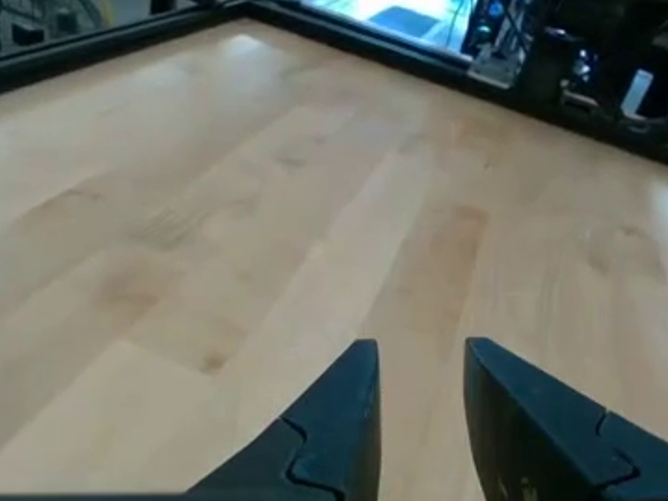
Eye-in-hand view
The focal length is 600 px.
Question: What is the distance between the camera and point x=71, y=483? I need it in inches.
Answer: Estimated at 8.4 inches.

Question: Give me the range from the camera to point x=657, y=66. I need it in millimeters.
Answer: About 1042 millimeters.

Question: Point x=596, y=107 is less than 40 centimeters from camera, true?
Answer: No

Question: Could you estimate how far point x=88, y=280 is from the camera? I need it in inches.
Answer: Roughly 11.8 inches.

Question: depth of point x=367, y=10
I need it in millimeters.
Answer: That's 4384 millimeters.

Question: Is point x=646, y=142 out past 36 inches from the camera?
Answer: No

